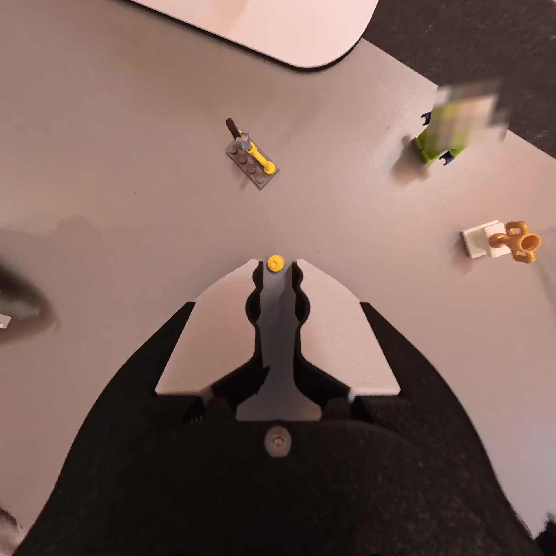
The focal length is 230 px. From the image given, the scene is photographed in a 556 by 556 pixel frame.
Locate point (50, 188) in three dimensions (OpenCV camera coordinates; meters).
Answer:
(-0.171, -0.067, 0.175)

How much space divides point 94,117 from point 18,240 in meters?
0.121

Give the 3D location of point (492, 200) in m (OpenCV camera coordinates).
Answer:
(0.115, -0.041, 0.125)

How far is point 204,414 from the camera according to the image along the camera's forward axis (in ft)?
0.204

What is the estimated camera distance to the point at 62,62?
0.153 m

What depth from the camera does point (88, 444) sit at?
0.172ft

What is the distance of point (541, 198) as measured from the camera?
0.121 metres

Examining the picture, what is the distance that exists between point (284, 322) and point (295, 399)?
0.061m

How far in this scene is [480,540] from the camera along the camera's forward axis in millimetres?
38

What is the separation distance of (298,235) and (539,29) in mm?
145

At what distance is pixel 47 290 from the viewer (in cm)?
19.6

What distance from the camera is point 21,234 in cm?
18.9

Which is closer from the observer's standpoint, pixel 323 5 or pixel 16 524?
pixel 323 5

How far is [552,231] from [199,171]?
0.202 metres

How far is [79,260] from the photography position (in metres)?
0.184

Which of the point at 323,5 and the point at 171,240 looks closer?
the point at 323,5

